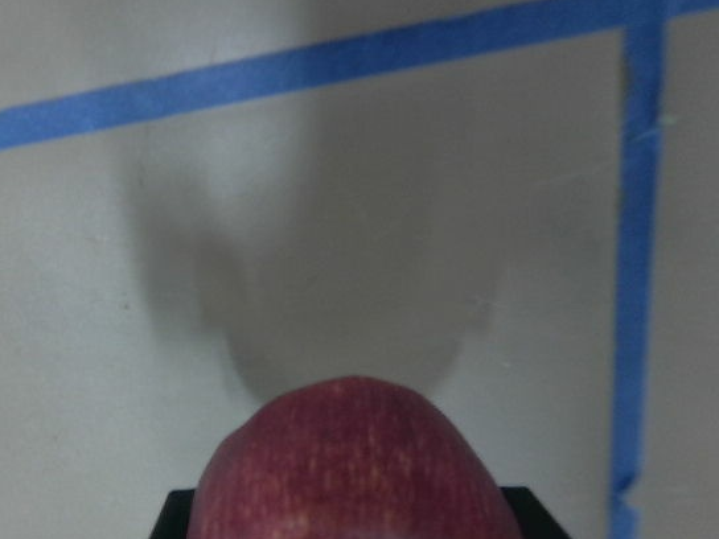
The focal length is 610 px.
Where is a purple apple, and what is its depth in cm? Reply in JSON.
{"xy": [346, 498], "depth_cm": 11.2}
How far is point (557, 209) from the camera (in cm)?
16.4
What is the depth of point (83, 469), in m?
0.204
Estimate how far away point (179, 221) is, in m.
0.168
